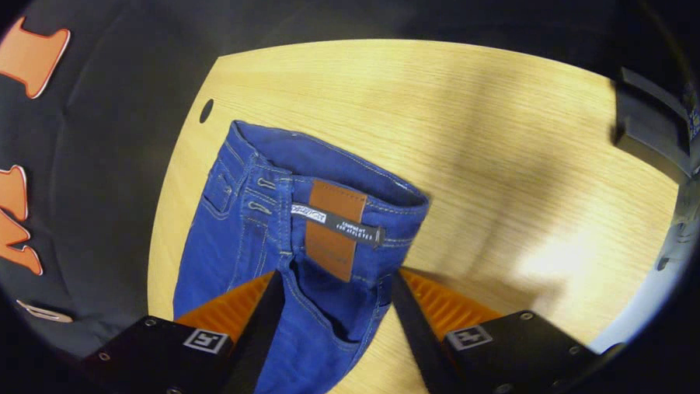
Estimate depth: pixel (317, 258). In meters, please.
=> 0.165
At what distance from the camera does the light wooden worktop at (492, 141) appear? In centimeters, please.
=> 13.4
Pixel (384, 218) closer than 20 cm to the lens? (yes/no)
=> Yes
